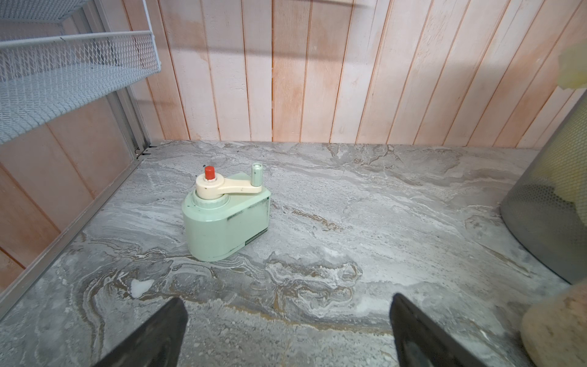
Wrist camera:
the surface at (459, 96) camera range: 46.2 cm
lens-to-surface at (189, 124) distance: 41.5 cm
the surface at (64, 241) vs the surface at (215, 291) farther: The surface at (64, 241)
